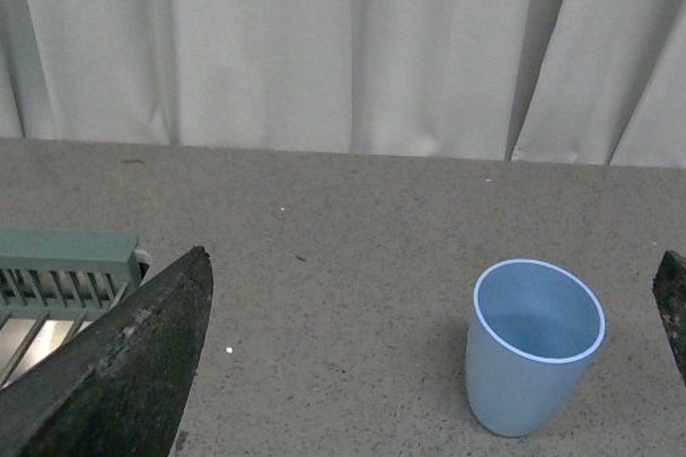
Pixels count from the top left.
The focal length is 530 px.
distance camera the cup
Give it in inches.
It's roughly 14.6 inches from the lens.
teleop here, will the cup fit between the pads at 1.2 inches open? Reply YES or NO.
NO
